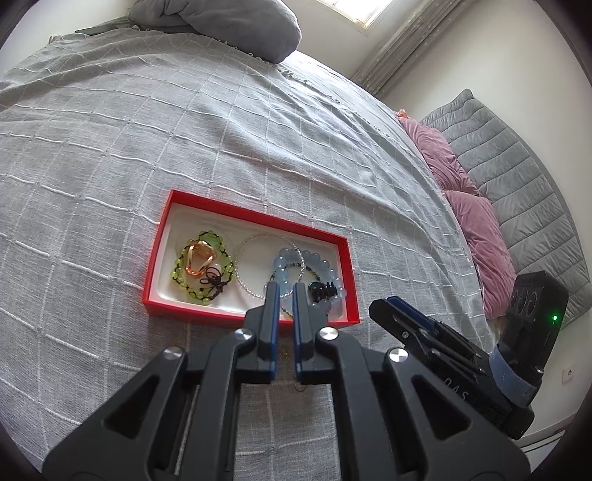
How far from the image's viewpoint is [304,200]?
12.71 inches

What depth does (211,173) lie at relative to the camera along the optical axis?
10.39 inches

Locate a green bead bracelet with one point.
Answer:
(201, 273)

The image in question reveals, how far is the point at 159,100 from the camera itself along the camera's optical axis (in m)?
0.278

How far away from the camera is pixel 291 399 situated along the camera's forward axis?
0.176 m

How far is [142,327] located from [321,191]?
0.303 metres

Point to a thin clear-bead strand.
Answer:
(255, 266)

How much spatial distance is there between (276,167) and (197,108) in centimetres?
16.9

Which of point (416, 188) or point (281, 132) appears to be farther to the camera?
point (416, 188)

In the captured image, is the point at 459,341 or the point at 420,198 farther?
the point at 420,198

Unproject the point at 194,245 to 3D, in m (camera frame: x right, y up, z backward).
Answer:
(-0.068, -0.009, -0.158)

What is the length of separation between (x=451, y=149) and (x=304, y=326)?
167.5 centimetres

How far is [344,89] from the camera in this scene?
945 millimetres

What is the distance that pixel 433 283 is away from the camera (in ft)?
1.338

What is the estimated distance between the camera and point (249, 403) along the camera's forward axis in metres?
0.157

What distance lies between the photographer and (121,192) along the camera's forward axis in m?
0.190

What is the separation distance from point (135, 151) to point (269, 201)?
184 mm

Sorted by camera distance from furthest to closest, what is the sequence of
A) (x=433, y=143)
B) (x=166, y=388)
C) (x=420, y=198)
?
(x=433, y=143), (x=420, y=198), (x=166, y=388)

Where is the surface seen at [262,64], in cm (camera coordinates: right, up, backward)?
(-7.4, 53.3, -57.3)
